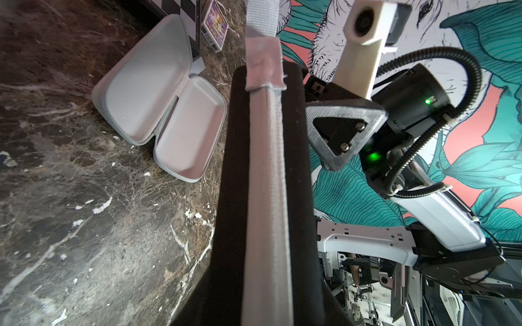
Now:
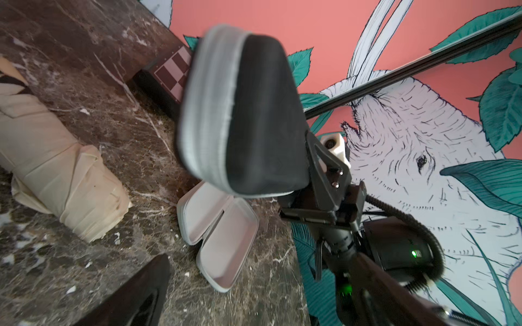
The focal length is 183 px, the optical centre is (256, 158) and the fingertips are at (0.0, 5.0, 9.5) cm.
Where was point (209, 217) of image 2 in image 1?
[159, 108]
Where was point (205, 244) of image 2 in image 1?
[160, 139]
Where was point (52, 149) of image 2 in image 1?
out of view
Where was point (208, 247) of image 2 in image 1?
[165, 142]
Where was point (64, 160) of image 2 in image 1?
out of view
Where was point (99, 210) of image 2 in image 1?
out of view
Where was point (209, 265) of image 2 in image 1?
[171, 160]
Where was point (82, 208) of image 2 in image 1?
out of view
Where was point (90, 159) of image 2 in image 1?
out of view
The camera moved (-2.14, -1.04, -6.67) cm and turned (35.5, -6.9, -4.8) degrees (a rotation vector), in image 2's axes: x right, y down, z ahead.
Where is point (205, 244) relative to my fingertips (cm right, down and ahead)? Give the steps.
Match in image 1: (160, 139)
Lens distortion: small
Without the rotation = (160, 139) rotated by (-35.5, 6.9, 4.8) degrees = (174, 251)
Parallax in x = 174 - 205 = -31 px
Pixels from centre = 174 - 256 = -82 px
Depth = (focal length × move right - pixels from centre × move ahead) / parallax = (183 × (-2.14) - (-82) × (-6.67)) / (-31) = (-391.62 - 546.94) / (-31) = -938.56 / (-31) = 30.3 cm
Right of the camera ≈ -8.4 cm
Down from the camera ≈ 13.4 cm
From the fingertips = (right, down, depth) - fingertips = (-8.4, 13.4, 30.3) - (0.0, 5.0, 9.5) = (-8.4, 8.4, 20.8) cm
Between the fingers? no
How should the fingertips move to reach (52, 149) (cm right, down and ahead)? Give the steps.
Match in image 1: out of view, so can't triangulate
Estimated depth ≈ 14.9 cm
Right of the camera = (x - centre x) × depth / focal length = (52 - 256) × 14.9 / 183 = -16.6 cm
Down from the camera = (y - centre y) × depth / focal length = (149 - 158) × 14.9 / 183 = -0.7 cm
From the fingertips = (right, down, depth) - fingertips = (-16.6, -0.7, 14.9) - (0.0, 5.0, 9.5) = (-16.6, -5.7, 5.4) cm
Between the fingers? no
